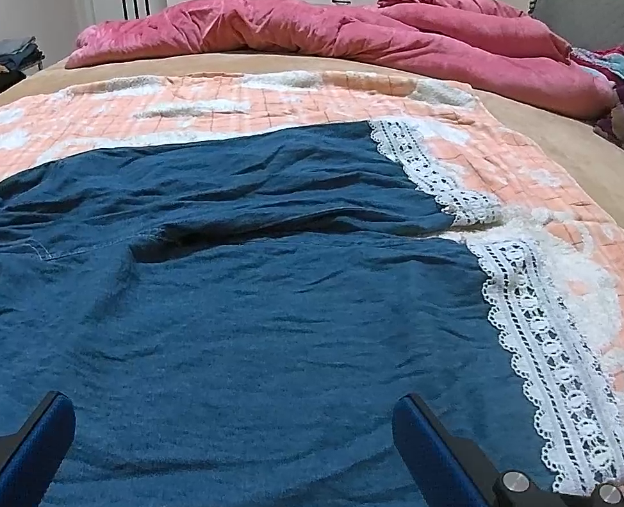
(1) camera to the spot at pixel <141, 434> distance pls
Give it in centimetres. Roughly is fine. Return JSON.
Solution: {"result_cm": 16}
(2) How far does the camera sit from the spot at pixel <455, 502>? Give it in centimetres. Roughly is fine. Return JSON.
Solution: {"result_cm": 7}
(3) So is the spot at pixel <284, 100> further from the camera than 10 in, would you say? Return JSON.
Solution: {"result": true}
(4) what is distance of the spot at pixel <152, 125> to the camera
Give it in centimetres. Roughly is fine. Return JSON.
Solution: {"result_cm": 49}
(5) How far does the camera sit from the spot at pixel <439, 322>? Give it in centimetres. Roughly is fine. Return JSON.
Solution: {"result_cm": 22}
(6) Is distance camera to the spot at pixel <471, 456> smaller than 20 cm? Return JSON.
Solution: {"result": true}
